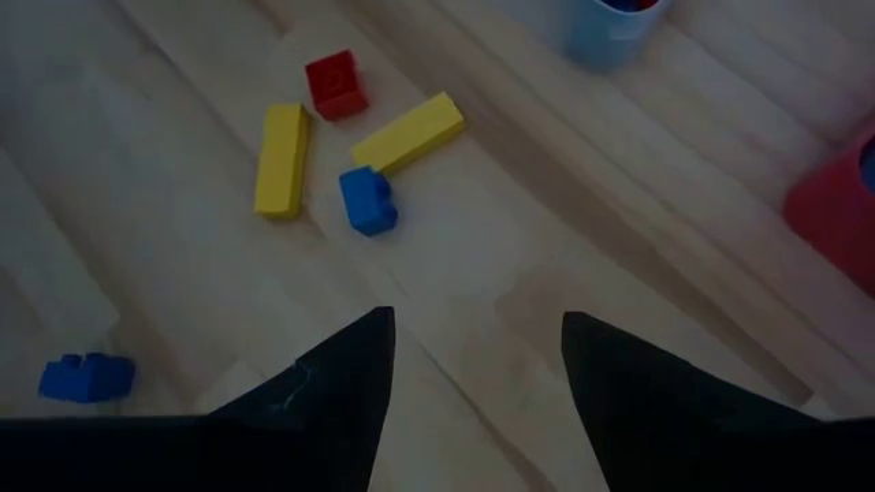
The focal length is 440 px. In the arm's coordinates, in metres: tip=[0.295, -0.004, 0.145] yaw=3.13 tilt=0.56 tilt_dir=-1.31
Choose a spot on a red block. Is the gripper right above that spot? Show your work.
Red block: at (335, 84)
Where the gripper would land: (505, 324)
Gap right in the image ~ -0.103 m
Gap up in the image ~ 0.151 m
Image right, in the arm's axes = (cos(yaw), sin(yaw)) = (cos(3.13), sin(3.13)) = (-1.000, 0.012)
Image up, in the arm's axes = (-sin(yaw), cos(yaw)) = (-0.012, -1.000)
Move = gap right * image right + gap up * image up = -0.103 * (-1.000, 0.012) + 0.151 * (-0.012, -1.000) = (0.101, -0.152) m
New position = tip + move = (0.295, -0.004) + (0.101, -0.152) = (0.396, -0.156) m
Distance to move = sqrt(0.101**2 + (-0.152)**2) = 0.182 m
Lined up (within 0.02 m)? 0.182 >= 0.02, so no
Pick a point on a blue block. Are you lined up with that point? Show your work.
Blue block: at (365, 201)
Where the gripper would land: (505, 324)
Gap right in the image ~ -0.077 m
Gap up in the image ~ 0.069 m
Image right, in the arm's axes = (cos(yaw), sin(yaw)) = (cos(3.13), sin(3.13)) = (-1.000, 0.012)
Image up, in the arm's axes = (-sin(yaw), cos(yaw)) = (-0.012, -1.000)
Move = gap right * image right + gap up * image up = -0.077 * (-1.000, 0.012) + 0.069 * (-0.012, -1.000) = (0.076, -0.070) m
New position = tip + move = (0.295, -0.004) + (0.076, -0.070) = (0.371, -0.074) m
Distance to move = sqrt(0.076**2 + (-0.070)**2) = 0.103 m
Lined up (within 0.02 m)? 0.103 >= 0.02, so no
